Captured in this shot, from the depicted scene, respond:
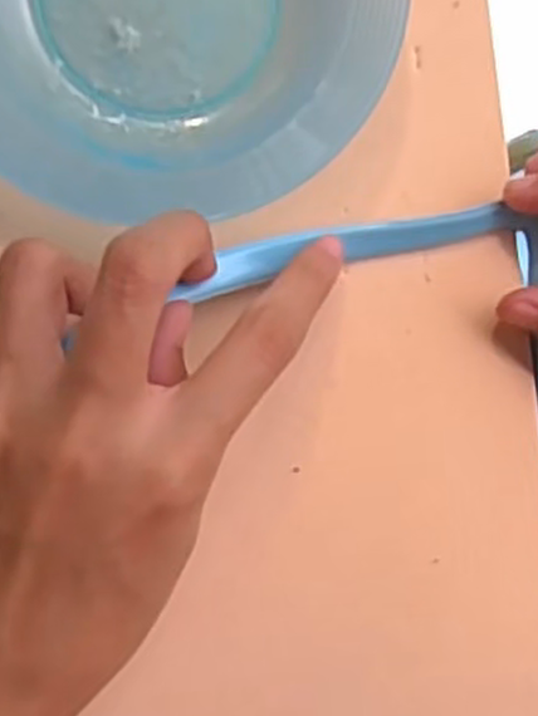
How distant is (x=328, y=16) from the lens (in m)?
0.252

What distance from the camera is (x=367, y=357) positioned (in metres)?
0.266

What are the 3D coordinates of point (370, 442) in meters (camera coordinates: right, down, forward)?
(0.030, 0.025, 0.266)

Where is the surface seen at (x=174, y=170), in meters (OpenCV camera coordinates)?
(-0.025, -0.050, 0.248)

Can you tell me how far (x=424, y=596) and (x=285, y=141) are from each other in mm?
136

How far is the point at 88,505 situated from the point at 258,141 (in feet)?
0.353

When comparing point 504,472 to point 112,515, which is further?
point 504,472

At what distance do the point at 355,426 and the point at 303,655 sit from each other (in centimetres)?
6.8

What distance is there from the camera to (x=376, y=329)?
0.265m

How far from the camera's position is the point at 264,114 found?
252mm

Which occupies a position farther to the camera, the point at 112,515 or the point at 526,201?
the point at 526,201

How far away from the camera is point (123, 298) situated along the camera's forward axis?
0.657 ft

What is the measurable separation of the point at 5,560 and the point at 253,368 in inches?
2.94

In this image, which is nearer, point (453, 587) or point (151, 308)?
point (151, 308)

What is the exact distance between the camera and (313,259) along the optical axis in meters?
0.244

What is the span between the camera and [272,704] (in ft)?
0.852

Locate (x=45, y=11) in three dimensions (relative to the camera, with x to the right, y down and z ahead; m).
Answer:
(-0.061, -0.095, 0.257)

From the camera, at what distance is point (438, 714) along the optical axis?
0.855 ft

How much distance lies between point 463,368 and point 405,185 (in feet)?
0.183

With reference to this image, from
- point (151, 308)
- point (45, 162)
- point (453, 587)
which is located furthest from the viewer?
point (453, 587)

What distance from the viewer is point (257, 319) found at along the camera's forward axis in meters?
0.224

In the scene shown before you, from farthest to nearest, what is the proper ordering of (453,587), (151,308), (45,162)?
(453,587) → (45,162) → (151,308)

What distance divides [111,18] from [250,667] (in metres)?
0.187
